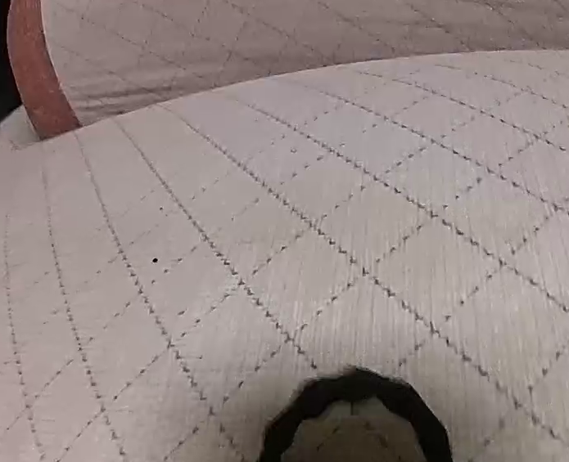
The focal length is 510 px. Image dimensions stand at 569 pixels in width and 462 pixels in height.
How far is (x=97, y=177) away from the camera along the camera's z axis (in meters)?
0.30

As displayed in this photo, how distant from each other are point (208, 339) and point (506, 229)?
0.11 meters

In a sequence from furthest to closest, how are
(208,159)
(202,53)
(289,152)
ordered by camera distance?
(202,53) > (208,159) > (289,152)

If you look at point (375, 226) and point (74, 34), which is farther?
point (74, 34)

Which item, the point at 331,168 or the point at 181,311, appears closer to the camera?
the point at 181,311

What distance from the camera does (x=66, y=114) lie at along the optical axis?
43.4cm

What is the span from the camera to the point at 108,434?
153 millimetres

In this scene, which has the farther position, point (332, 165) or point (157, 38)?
point (157, 38)

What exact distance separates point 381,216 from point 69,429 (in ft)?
0.46

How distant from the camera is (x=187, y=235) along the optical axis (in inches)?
8.56

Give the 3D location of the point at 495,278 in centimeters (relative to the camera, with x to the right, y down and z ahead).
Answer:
(6.6, 1.4, 14.9)

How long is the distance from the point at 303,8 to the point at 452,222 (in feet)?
0.75

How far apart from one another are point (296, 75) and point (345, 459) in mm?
266

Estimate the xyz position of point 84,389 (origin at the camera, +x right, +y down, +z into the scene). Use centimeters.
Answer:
(-7.7, 5.3, 17.2)

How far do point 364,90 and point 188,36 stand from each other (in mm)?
166

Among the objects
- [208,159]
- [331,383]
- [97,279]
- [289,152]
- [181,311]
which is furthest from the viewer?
[208,159]

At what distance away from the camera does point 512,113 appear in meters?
0.22

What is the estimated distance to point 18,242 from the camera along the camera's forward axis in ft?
0.93

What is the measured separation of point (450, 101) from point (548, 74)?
6.6 cm

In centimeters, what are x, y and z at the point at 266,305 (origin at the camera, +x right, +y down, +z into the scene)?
(-0.6, 2.5, 17.1)

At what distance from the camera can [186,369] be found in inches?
6.37

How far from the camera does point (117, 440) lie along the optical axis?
0.15 m

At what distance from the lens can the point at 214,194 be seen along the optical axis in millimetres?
235
